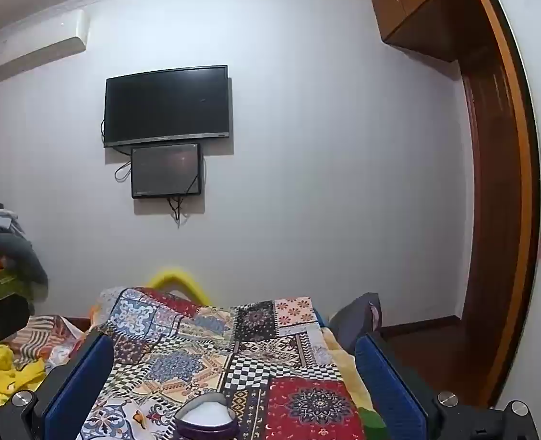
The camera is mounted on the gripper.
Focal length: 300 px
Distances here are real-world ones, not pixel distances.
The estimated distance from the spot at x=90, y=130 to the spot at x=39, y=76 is 2 feet.
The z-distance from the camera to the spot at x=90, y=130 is 5 feet.
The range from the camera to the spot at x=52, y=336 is 3 feet.
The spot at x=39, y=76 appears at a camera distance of 5 feet.
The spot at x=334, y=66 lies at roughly 5 feet from the camera.
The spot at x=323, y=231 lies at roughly 6 feet from the camera.
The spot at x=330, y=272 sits 6 feet from the camera.
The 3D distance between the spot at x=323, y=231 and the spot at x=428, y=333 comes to 4 feet.
